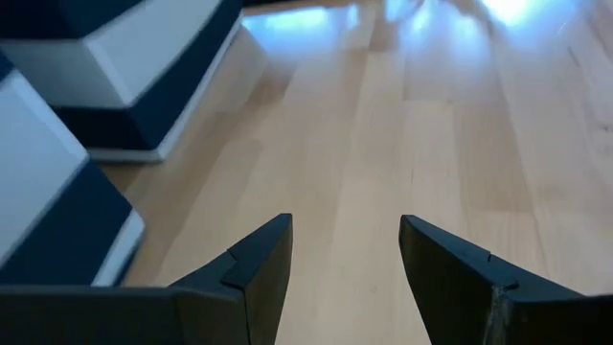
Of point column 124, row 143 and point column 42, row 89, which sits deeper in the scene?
Probably point column 124, row 143.
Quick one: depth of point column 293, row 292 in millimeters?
It's about 226 mm away.
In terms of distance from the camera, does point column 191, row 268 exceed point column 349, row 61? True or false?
false
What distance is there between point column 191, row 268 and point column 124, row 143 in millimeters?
Roughly 153 mm in a straight line.
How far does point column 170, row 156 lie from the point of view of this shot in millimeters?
Somewhere near 349 mm.
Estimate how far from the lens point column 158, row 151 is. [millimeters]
Roughly 335 mm.
